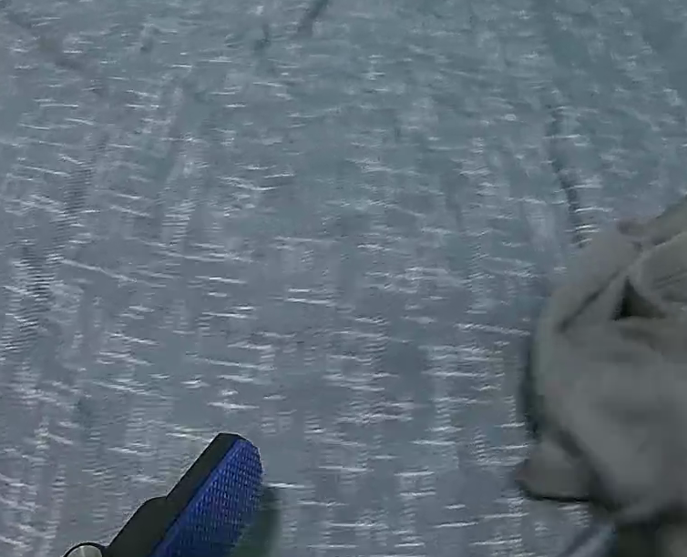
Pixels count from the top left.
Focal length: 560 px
<question>Which has more distance from the camera: the spot at (579, 432) or the spot at (544, 47)?</question>
<answer>The spot at (544, 47).</answer>
<question>i need the depth for the spot at (426, 204)
Use inches.</question>
<answer>8.0 inches.</answer>
<question>Given the spot at (518, 444) and the spot at (46, 463), return the one farther from the camera.</question>
<answer>The spot at (518, 444).</answer>
